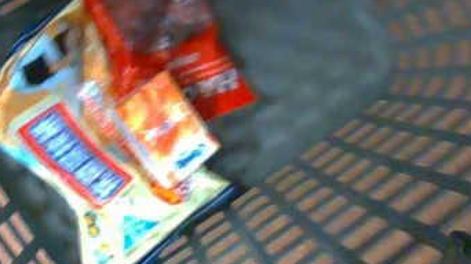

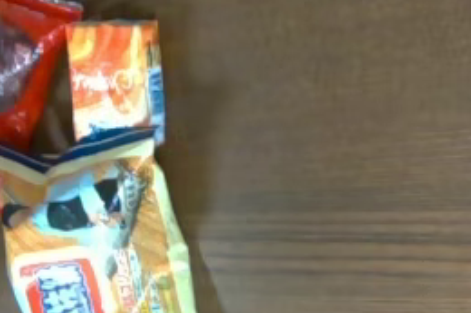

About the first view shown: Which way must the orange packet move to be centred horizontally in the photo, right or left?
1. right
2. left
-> 1.
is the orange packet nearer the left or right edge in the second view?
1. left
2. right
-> 1.
